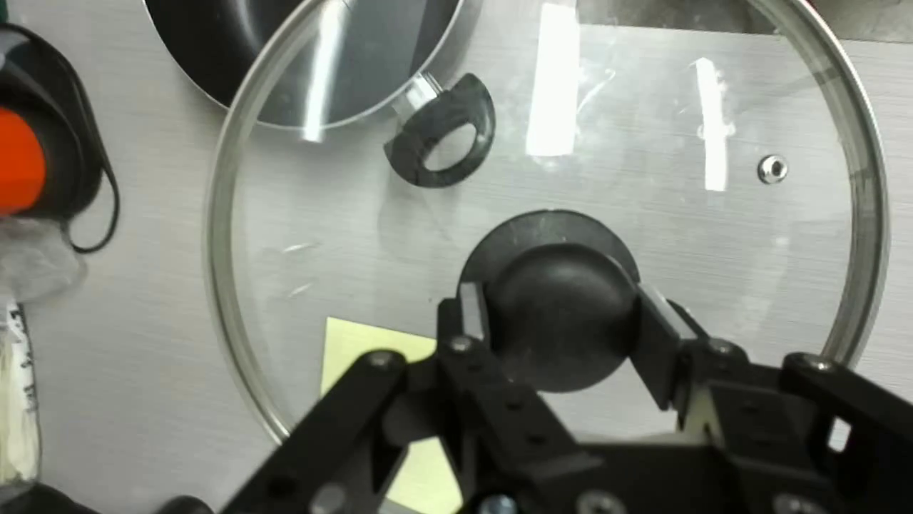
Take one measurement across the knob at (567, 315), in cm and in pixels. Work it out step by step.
Actual size ≈ 5.8 cm
Opposite edges: (520, 215), (599, 382)
Apparent size = √((599 − 520)² + (382 − 215)²) = 185 px
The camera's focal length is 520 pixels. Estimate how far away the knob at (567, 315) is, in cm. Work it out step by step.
Depth = focal length × actual size ÷ apparent size = 520 × 5.8 ÷ 185 = 16.3 cm
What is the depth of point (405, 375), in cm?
11.5
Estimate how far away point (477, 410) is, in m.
0.099
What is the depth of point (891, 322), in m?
0.408
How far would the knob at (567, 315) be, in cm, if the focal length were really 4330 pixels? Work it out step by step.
Depth = focal length × actual size ÷ apparent size = 4330 × 5.8 ÷ 185 = 135.8 cm
